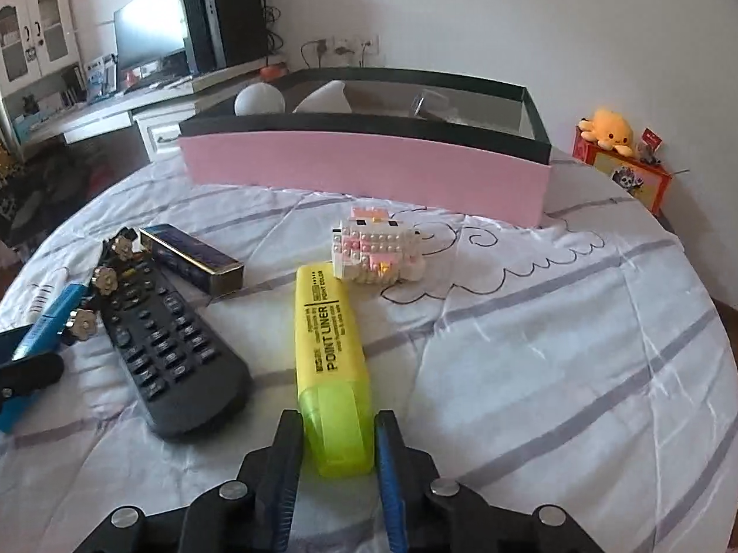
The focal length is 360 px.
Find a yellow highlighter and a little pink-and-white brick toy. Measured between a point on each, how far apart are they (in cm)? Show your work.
Yellow highlighter: pixel (331, 364), depth ≈ 12.2 cm
Little pink-and-white brick toy: pixel (378, 252), depth ≈ 16.0 cm
Gap across the image ≈ 5.1 cm
Depth gap = 16.0 − 12.2 = 3.8 cm
Straight-line distance = √(gap across the image² + depth gap²) = √(5.1² + 3.8²) = 6.4 cm
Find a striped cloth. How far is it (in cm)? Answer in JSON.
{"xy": [548, 376], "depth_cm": 12.5}
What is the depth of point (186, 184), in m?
0.276
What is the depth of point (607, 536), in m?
0.079
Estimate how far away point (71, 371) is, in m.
0.146
